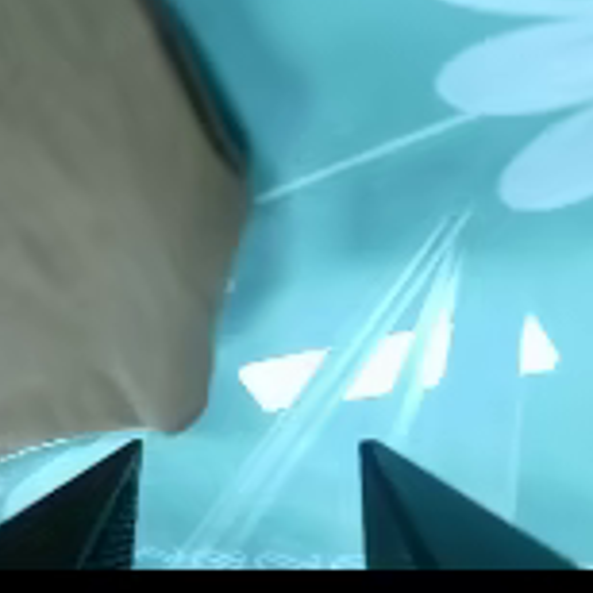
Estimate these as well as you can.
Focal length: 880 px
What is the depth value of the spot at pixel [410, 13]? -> Roughly 0.156 m from the viewpoint.
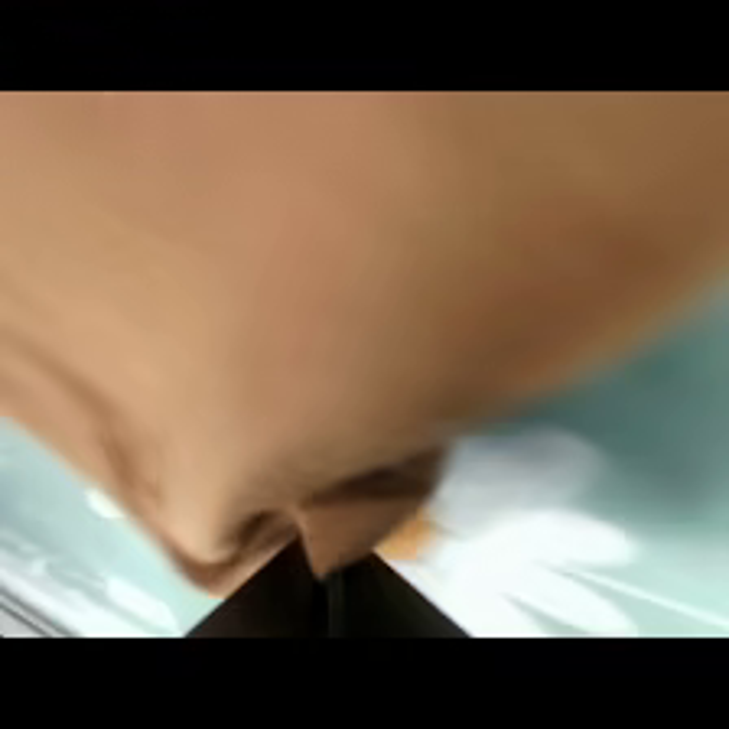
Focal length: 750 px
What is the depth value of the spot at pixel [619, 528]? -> Roughly 0.140 m from the viewpoint.
